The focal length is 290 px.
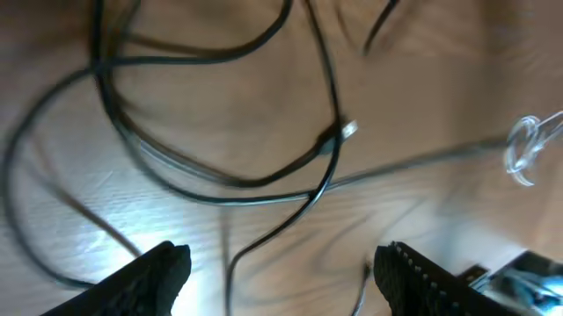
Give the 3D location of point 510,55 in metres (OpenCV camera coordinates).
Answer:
(0.346, -0.157, 0.431)

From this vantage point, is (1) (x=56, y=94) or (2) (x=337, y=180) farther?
(2) (x=337, y=180)

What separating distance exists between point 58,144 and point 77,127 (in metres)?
0.013

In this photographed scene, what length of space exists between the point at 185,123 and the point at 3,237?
0.380ft

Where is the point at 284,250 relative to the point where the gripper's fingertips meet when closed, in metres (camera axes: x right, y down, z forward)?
(0.002, 0.055, 0.179)

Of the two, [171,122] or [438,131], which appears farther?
[438,131]

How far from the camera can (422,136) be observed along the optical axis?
35.4 cm

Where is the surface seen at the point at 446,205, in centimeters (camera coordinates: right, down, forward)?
(25.3, 7.4, 44.2)

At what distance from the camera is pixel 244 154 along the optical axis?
22.4 cm

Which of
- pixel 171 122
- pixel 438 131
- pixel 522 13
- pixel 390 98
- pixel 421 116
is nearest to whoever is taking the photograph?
pixel 171 122

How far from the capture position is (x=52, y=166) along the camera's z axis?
15.8 centimetres

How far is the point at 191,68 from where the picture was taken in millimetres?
185

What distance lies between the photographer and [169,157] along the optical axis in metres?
0.192

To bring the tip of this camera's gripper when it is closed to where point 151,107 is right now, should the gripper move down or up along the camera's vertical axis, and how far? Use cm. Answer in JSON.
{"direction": "up", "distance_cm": 6.6}

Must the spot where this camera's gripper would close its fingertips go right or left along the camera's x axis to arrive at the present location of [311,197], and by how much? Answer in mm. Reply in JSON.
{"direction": "right", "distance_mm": 28}

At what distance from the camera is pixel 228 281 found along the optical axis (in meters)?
0.247

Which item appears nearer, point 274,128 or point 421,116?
point 274,128

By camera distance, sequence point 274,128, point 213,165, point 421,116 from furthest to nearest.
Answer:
point 421,116 → point 274,128 → point 213,165

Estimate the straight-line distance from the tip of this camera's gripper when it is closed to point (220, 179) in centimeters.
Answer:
13.2

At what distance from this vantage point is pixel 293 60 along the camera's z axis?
225mm

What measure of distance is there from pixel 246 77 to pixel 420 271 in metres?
0.172

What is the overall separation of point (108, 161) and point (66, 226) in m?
0.046

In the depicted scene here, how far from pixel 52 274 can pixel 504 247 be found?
84.6 centimetres

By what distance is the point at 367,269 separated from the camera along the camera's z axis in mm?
364

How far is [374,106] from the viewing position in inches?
11.44

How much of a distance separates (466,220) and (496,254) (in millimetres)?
257

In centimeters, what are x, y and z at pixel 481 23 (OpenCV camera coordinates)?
(25.4, -17.4, 36.3)
